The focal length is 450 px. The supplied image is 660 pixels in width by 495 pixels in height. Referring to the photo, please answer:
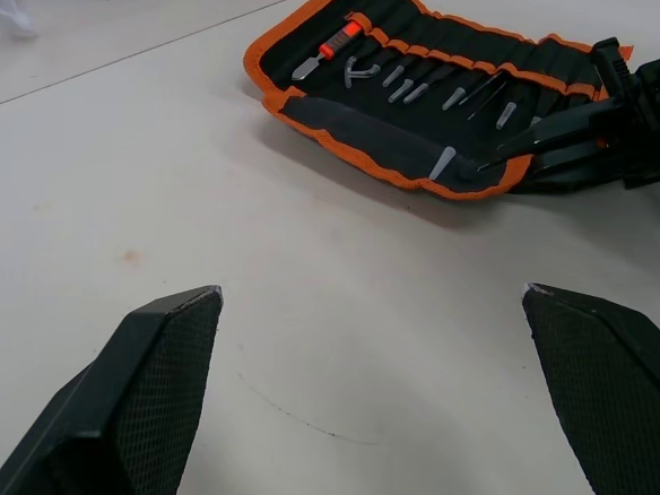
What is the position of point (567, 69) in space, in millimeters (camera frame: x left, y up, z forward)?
(-155, 116, 286)

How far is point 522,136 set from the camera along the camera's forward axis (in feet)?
0.714

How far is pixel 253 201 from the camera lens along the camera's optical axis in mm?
223

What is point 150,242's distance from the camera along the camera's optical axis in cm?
20.4

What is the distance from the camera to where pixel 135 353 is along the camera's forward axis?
0.217 feet

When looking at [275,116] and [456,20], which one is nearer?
[275,116]

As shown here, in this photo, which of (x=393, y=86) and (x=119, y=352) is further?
(x=393, y=86)

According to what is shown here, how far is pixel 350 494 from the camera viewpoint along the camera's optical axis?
0.136 meters

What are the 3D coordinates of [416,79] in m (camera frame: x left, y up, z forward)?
(-0.056, 0.108, 0.287)

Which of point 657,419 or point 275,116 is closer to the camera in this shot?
point 657,419

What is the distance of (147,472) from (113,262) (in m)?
0.152

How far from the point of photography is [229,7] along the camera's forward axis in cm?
36.7

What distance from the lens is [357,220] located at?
0.214 metres

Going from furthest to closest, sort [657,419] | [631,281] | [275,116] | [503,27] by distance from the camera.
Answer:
[503,27] > [275,116] > [631,281] > [657,419]

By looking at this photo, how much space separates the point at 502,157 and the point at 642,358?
6.72 inches

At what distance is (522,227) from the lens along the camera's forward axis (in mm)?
208

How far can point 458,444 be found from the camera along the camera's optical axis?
0.466ft

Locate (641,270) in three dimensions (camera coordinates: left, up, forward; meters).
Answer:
(-0.136, -0.010, 0.190)

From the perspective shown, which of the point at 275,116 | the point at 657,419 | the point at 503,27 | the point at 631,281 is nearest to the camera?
the point at 657,419

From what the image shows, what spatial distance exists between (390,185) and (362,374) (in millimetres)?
105

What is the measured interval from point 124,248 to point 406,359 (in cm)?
13.3

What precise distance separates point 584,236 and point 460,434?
117mm

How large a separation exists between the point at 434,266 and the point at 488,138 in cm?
9.9
